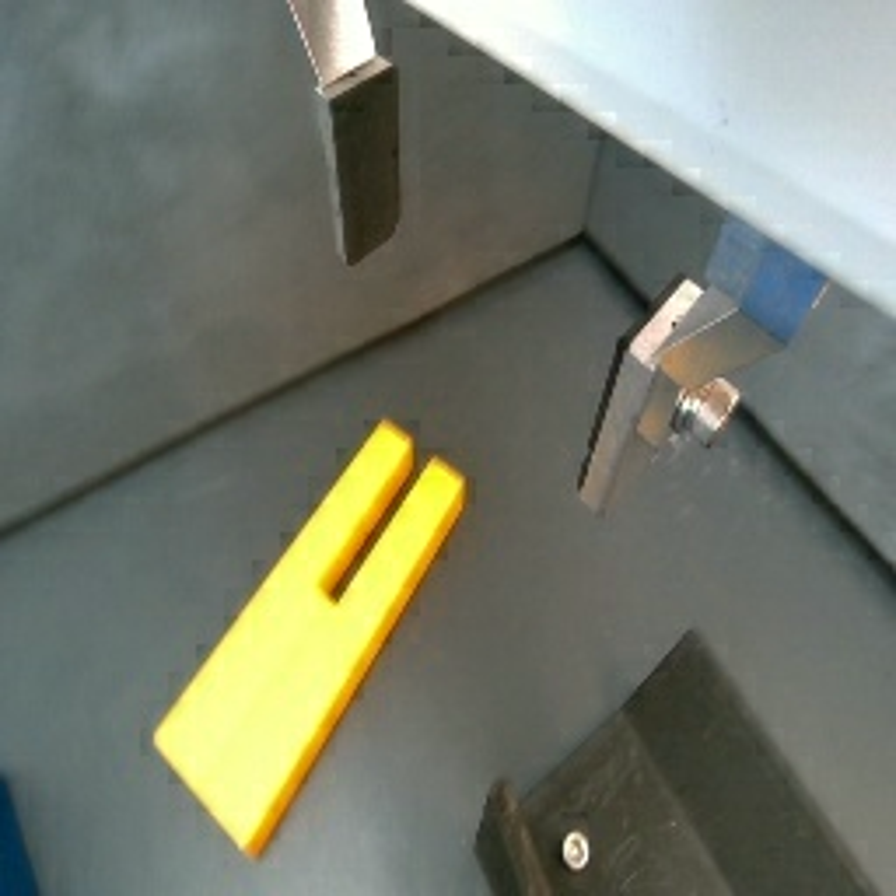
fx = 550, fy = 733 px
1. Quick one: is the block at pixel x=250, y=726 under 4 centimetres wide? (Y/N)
N
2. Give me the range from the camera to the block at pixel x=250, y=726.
about 21.9 centimetres
